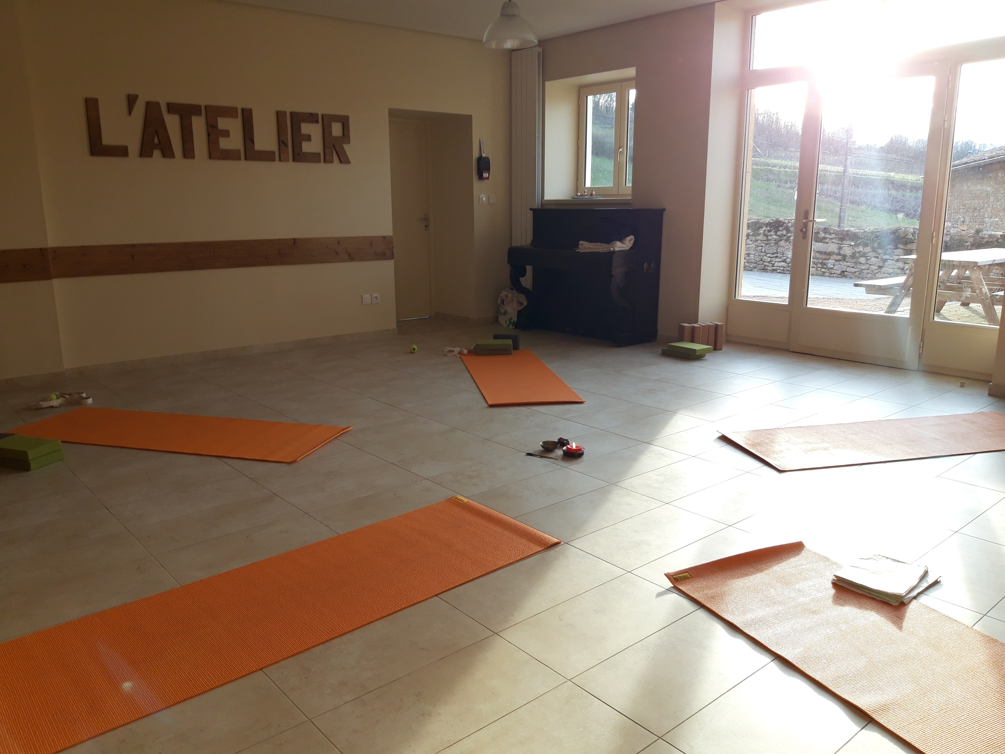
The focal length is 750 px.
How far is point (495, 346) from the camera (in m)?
6.41
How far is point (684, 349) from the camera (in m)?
6.24
